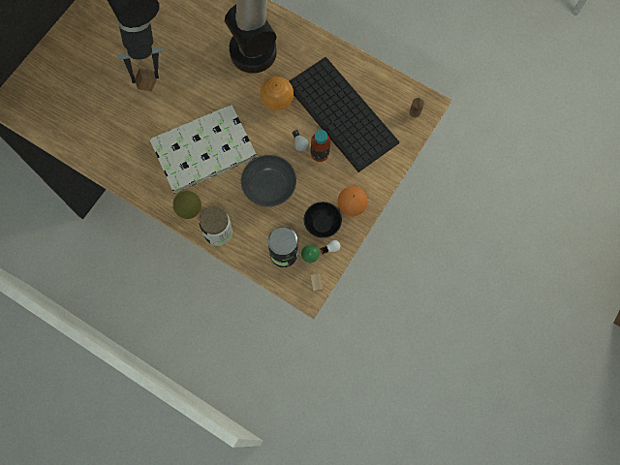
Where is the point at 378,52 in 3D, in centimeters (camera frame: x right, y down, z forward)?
(27.6, -72.7, 279.6)

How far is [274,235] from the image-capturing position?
1530mm

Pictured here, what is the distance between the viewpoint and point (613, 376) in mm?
2431

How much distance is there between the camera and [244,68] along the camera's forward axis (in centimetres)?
176.3

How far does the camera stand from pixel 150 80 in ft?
5.380

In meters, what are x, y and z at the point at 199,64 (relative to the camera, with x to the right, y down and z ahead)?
(-0.287, -0.435, 1.790)

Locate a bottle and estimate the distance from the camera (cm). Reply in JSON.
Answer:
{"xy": [320, 145], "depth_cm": 163.7}

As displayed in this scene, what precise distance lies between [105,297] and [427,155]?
4.322ft

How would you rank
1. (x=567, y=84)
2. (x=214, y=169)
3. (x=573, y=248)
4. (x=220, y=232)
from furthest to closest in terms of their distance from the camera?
(x=567, y=84), (x=573, y=248), (x=214, y=169), (x=220, y=232)

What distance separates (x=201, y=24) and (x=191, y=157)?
0.387m

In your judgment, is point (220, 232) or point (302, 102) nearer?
point (220, 232)

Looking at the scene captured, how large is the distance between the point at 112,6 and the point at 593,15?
7.130 ft

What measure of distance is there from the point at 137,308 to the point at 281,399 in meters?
0.610

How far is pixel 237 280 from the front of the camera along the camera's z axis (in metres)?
2.514

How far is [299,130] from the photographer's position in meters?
1.739

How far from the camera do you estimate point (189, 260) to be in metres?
2.534

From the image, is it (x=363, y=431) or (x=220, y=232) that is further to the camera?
(x=363, y=431)

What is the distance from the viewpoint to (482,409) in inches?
94.19
